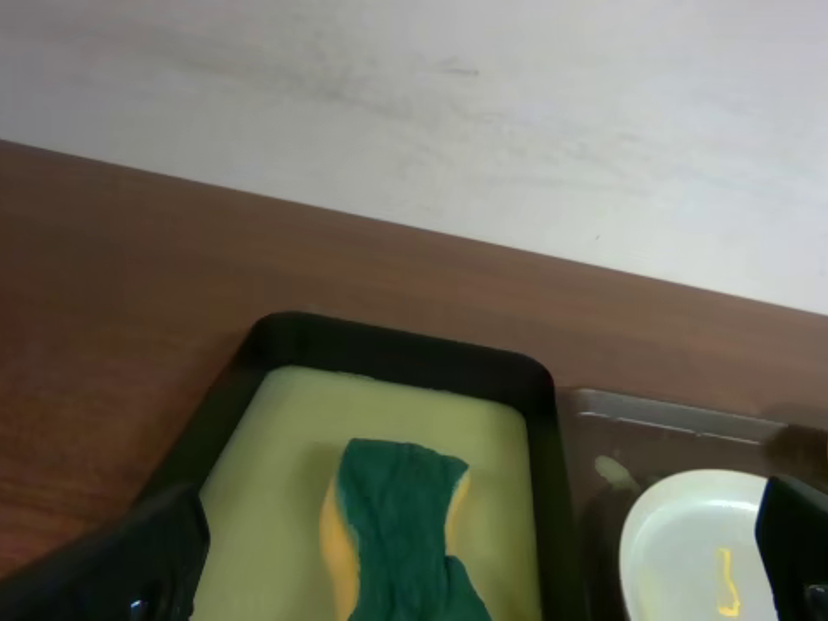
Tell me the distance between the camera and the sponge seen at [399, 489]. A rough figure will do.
about 27 cm
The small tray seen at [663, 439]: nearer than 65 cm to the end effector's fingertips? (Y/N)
Y
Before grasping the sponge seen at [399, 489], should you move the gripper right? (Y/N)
N
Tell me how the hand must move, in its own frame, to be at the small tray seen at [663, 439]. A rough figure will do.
13 cm right, 18 cm down, 25 cm forward
